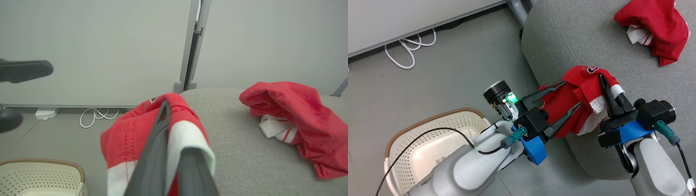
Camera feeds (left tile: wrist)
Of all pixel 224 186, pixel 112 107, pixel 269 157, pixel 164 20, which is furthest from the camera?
pixel 112 107

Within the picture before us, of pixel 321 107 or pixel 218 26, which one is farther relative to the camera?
pixel 218 26

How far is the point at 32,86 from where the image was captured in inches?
23.99

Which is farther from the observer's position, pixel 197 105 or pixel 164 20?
pixel 164 20

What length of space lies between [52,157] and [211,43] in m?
0.85

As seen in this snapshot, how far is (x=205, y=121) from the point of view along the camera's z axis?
11.87 inches

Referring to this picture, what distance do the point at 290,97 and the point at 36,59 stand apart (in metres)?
0.86

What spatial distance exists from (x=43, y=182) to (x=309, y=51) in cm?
131.2

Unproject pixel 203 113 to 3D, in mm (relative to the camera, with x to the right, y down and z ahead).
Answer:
(73, 40, 327)

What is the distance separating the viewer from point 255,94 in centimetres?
24.0

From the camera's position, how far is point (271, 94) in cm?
22.2

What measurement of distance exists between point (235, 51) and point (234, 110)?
434 mm

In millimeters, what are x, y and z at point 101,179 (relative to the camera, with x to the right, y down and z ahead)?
(-270, 311, 494)

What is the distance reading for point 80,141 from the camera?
0.61m

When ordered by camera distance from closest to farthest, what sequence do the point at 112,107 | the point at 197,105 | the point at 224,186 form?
the point at 224,186
the point at 197,105
the point at 112,107

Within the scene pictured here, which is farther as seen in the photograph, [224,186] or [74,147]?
[74,147]

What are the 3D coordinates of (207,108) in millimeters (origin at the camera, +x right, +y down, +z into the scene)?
(87, 31, 337)

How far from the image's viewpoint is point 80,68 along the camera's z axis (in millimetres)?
593

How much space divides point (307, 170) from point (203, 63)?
54.8 cm

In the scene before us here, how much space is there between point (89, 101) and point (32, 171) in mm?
375

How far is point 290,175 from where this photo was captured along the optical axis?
19.6 centimetres

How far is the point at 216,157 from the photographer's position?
228mm

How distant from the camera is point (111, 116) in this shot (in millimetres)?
764
